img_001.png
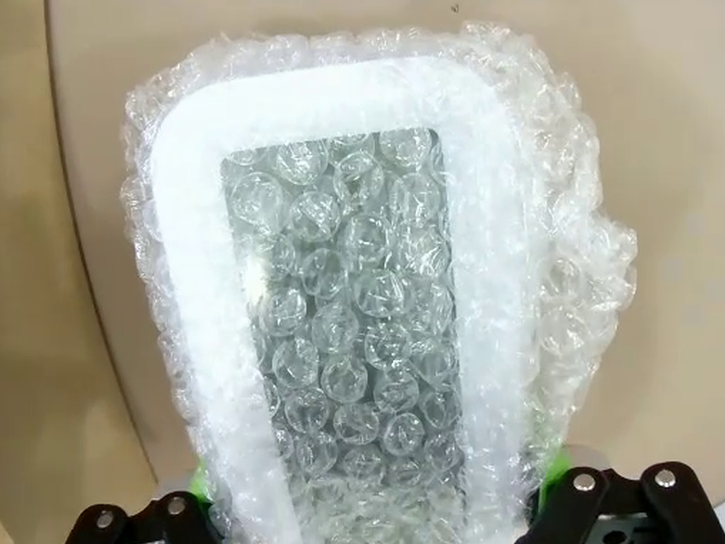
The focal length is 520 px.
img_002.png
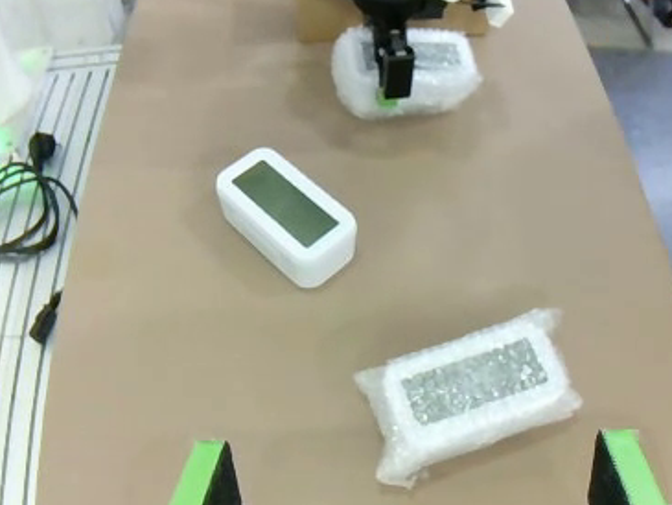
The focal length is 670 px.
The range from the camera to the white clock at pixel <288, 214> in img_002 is 0.598 metres.
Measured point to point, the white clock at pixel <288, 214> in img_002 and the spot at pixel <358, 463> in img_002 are 0.225 metres apart.
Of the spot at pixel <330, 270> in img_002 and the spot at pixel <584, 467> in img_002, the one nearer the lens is the spot at pixel <584, 467> in img_002.
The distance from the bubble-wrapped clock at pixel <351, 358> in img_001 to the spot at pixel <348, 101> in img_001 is 0.047 metres.
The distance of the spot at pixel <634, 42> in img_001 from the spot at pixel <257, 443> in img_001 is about 0.139 metres.
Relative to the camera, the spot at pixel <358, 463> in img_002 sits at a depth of 0.514 metres.
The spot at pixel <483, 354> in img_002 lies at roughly 0.504 metres from the camera.
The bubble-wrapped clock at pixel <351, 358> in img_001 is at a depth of 0.098 metres.
